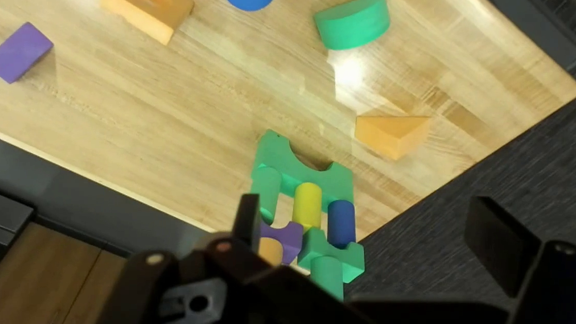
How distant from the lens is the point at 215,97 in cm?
53.4

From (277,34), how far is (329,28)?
0.244ft

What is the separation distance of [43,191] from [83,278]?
2.269 ft

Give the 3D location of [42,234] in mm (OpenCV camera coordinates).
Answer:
(-1825, 540, 2840)

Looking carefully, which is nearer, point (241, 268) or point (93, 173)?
point (241, 268)

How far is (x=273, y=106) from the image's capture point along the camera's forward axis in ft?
1.749

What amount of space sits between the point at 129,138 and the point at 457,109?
489mm

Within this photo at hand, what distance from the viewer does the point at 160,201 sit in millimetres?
705

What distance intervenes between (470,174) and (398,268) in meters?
1.062

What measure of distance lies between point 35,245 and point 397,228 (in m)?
2.571

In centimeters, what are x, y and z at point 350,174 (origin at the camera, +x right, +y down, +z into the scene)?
(9.7, 1.9, 58.8)

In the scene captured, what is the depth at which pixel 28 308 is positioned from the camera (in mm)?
2496

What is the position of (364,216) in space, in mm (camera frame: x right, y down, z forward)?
(136, 98, 669)

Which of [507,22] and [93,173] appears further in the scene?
[93,173]

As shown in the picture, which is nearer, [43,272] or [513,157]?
[513,157]

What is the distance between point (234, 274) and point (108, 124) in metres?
0.558

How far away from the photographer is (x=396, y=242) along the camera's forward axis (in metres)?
2.577

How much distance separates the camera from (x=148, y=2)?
0.397m

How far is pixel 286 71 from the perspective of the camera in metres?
0.495

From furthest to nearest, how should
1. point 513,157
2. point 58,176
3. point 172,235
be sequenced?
point 172,235
point 58,176
point 513,157

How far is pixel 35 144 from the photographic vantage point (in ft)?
2.082

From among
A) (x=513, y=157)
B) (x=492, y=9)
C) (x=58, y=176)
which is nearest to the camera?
(x=492, y=9)

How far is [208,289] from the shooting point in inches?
4.36
